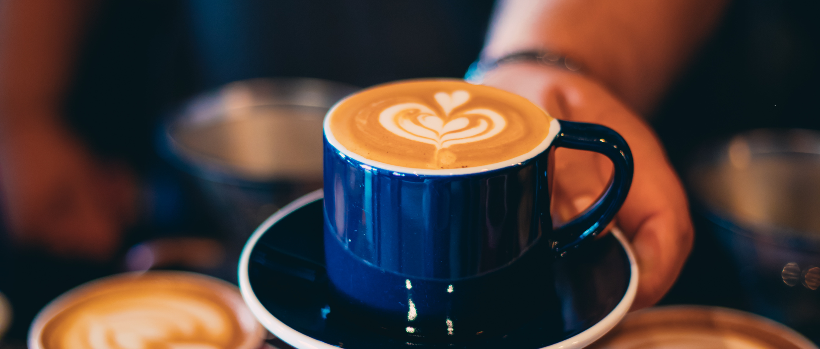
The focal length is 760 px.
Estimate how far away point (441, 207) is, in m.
0.251
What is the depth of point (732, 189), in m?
0.556
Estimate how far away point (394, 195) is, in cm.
25.3
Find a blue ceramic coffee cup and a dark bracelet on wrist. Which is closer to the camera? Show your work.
Blue ceramic coffee cup: at (454, 236), depth ≈ 25.6 cm
Dark bracelet on wrist: at (519, 57), depth ≈ 41.9 cm
Depths: 25.6 < 41.9
Answer: blue ceramic coffee cup
